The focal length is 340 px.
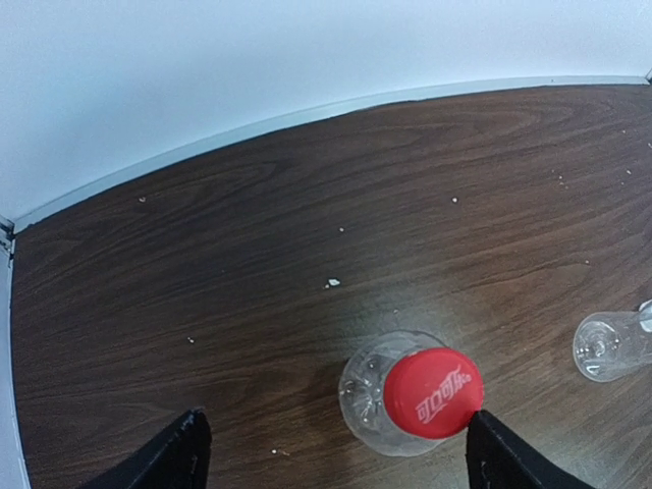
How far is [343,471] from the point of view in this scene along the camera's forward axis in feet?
0.720

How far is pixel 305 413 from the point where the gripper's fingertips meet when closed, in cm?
16.0

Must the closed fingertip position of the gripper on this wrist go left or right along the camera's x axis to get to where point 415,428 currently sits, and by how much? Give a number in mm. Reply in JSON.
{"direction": "right", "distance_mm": 23}

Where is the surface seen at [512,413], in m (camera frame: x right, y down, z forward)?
(0.144, 0.128, 0.232)

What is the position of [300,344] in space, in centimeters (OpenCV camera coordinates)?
(-2.7, 6.9, 25.7)

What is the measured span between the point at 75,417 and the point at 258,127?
1.130ft

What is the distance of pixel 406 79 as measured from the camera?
0.360 metres

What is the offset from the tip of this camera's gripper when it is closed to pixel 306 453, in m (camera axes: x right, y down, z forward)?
(-0.022, 0.095, 0.132)

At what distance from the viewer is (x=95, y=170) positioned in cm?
32.1

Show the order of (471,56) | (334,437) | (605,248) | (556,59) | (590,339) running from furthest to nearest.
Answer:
(556,59) → (471,56) → (605,248) → (590,339) → (334,437)

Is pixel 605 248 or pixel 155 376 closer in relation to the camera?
pixel 155 376

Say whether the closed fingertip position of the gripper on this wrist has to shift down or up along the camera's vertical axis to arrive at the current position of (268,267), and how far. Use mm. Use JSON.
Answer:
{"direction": "up", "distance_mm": 43}

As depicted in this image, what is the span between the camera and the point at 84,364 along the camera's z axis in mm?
247

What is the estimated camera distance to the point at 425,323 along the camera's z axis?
26.3 centimetres

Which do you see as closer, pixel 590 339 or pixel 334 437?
pixel 334 437

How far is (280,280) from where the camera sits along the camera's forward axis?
10.93 inches

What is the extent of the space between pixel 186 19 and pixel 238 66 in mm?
72

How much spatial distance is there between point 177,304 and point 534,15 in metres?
0.504

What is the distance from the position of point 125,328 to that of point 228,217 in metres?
0.139

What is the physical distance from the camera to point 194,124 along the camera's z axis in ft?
1.073

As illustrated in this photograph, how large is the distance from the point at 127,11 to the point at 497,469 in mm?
348

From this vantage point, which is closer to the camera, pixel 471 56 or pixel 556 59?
pixel 471 56

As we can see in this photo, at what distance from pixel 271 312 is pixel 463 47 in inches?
14.07

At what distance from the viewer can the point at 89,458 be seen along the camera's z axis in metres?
0.213

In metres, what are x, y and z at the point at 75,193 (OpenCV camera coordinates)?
(-0.306, -0.073, 0.321)

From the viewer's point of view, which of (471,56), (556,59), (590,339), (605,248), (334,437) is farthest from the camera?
(556,59)

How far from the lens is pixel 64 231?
0.300m
